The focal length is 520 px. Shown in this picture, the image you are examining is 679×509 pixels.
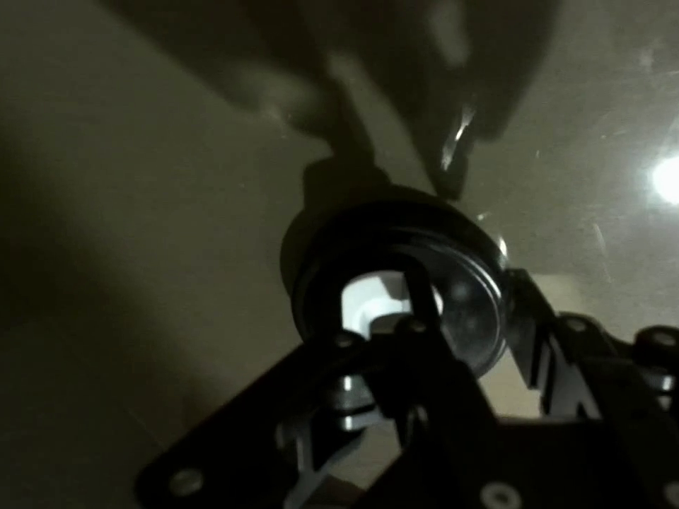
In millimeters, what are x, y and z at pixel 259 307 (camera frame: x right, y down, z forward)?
(-40, 26, 261)

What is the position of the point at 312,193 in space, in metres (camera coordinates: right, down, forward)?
(-0.011, -0.026, 0.218)

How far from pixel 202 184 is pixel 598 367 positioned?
0.578 ft

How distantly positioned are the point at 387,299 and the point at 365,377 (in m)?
0.086

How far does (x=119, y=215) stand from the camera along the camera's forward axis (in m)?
0.246

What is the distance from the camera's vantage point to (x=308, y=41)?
0.602 ft

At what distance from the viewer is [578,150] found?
183mm

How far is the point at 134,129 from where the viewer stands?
0.220 metres

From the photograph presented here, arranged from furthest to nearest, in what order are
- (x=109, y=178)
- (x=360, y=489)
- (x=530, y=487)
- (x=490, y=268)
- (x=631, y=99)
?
(x=360, y=489)
(x=109, y=178)
(x=490, y=268)
(x=631, y=99)
(x=530, y=487)

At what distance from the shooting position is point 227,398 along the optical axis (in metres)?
0.308

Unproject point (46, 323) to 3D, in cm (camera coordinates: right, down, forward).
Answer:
(-16.0, 3.8, 29.6)

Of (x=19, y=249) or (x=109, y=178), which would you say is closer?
(x=109, y=178)

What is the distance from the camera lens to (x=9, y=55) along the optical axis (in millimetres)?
213

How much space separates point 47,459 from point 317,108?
0.226 m

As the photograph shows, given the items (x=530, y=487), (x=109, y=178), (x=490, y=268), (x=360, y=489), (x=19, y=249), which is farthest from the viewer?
(x=360, y=489)

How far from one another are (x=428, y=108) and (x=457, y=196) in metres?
0.038

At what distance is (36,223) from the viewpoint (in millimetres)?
259

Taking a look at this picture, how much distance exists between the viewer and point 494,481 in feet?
0.230

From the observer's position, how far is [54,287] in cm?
28.2

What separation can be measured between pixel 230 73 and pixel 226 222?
0.219 ft

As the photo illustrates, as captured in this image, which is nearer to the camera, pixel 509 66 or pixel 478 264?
pixel 509 66
